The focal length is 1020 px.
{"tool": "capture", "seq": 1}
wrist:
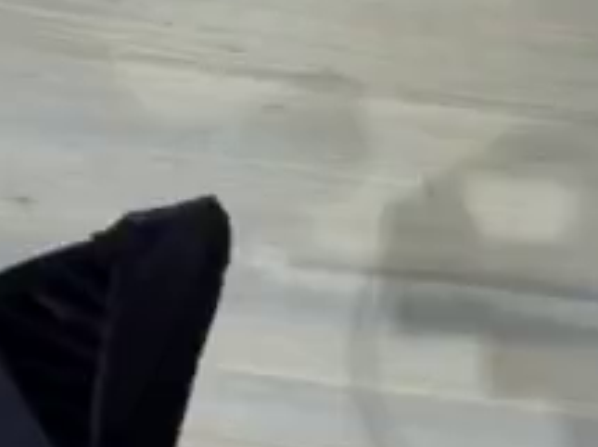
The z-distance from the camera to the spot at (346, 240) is 512mm.
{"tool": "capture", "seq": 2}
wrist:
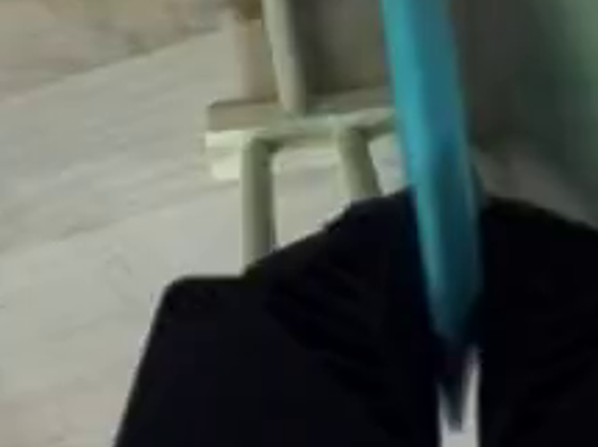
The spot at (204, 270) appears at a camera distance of 314mm.
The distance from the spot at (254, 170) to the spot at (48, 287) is 90mm.
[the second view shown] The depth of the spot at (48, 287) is 315mm.
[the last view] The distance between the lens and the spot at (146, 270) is 313mm.
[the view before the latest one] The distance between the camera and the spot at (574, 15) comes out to 492mm.
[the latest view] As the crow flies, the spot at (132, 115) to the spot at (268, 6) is 52mm.
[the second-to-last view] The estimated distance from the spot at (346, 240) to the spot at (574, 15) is 161mm.
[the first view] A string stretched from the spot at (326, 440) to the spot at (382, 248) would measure 99mm.
